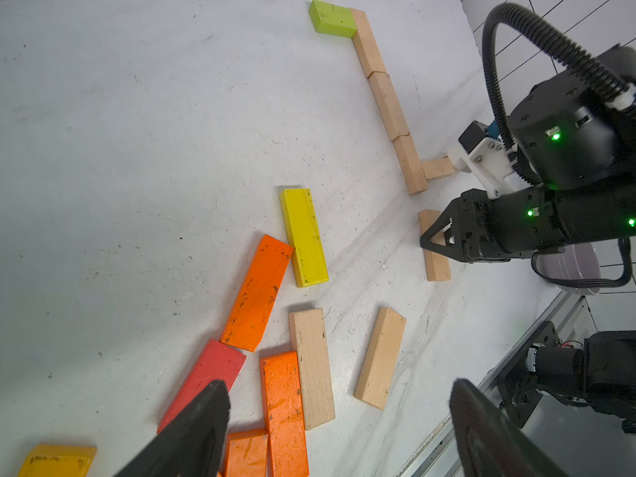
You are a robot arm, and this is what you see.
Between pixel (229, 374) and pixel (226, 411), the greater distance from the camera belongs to pixel (229, 374).
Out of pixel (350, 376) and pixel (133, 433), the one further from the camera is pixel (350, 376).
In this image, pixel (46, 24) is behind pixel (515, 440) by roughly 14.5 centimetres.
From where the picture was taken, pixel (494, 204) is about 26.1 centimetres away.
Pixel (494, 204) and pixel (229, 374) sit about 28.0 centimetres from each other.
